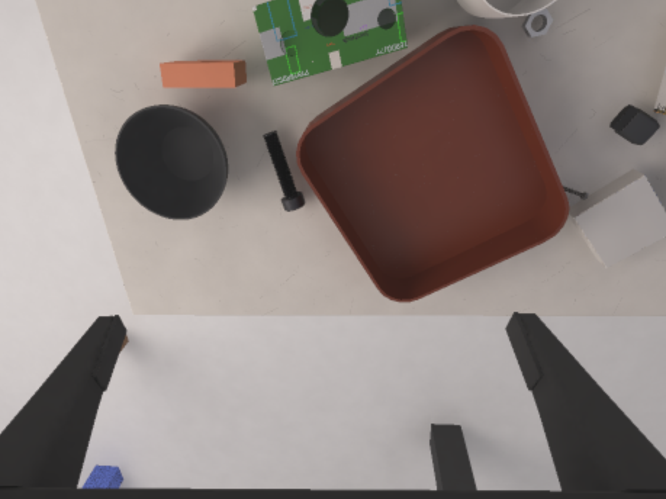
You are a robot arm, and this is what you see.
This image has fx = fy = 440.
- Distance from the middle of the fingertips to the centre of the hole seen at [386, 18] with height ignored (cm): 8.2
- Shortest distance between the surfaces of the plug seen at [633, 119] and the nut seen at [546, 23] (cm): 10.5
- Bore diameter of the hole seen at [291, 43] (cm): 1.9
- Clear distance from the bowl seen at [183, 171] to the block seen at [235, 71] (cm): 1.5
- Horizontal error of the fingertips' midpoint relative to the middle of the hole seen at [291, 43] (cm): 7.7
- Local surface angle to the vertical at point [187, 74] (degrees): 90
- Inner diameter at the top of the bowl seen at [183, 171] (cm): 10.9
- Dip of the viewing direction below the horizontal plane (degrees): 65
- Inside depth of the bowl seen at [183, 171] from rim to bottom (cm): 4.9
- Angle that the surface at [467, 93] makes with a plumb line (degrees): 90
